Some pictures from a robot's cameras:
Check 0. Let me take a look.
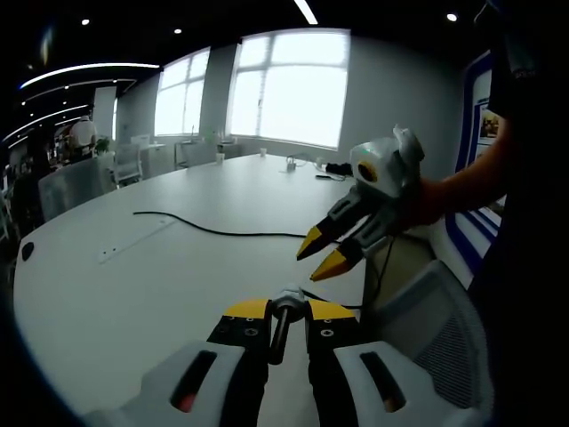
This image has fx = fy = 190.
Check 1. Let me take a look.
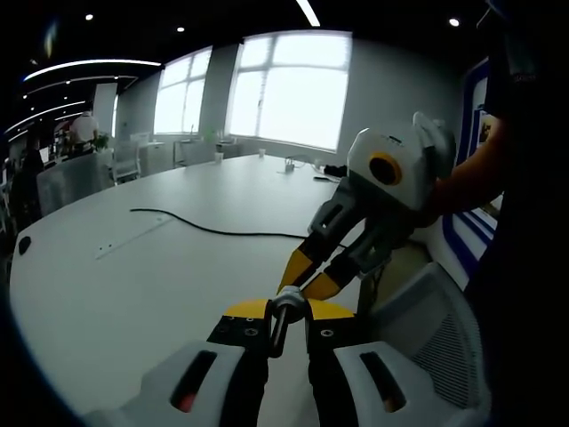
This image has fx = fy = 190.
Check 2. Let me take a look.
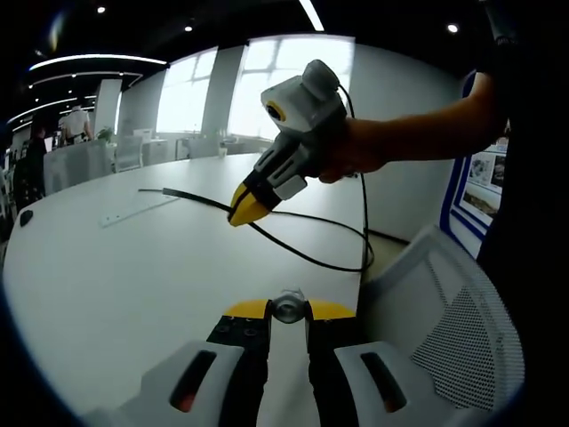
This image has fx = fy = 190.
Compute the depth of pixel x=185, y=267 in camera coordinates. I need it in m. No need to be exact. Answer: 0.3 m
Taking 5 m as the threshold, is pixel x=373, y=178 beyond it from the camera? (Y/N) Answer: N
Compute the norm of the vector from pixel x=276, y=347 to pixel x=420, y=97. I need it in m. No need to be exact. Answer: 2.8 m
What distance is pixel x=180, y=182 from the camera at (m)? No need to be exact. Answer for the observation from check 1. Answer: 0.9 m
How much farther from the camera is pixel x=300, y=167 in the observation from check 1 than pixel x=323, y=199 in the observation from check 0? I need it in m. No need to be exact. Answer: 0.8 m
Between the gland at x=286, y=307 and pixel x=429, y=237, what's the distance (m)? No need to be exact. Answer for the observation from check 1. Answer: 2.8 m
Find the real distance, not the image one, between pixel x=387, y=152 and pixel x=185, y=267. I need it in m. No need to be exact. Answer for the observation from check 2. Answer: 0.4 m
